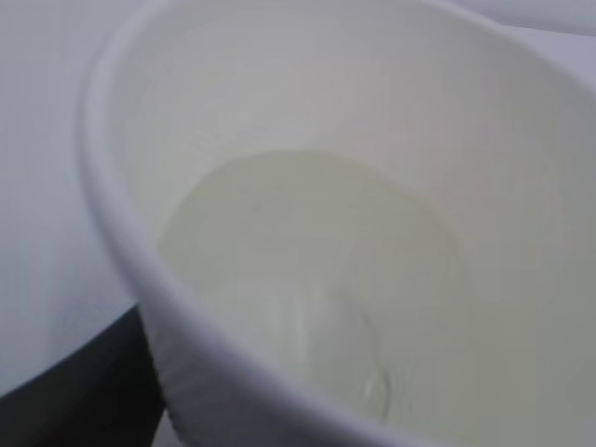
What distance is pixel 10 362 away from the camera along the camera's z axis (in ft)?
0.449

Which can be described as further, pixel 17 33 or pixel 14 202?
pixel 17 33

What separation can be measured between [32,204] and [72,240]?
2.3cm

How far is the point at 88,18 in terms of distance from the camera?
265mm

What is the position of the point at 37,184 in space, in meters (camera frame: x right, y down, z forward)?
(-0.102, -0.009, 0.181)

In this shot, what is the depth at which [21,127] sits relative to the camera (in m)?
0.199

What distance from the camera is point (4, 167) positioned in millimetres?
182

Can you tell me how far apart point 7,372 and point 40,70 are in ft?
0.500

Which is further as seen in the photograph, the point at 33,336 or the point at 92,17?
the point at 92,17

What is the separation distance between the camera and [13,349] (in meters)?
0.139

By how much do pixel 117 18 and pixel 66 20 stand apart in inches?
1.11

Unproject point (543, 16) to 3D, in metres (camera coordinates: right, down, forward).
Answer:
(0.252, -0.197, 0.475)

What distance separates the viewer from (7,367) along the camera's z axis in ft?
0.445

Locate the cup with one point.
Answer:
[372,112]

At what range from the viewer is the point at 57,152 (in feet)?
0.637

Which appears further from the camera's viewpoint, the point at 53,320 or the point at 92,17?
the point at 92,17

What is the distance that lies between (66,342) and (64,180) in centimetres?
7.1

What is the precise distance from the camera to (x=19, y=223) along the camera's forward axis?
168 millimetres
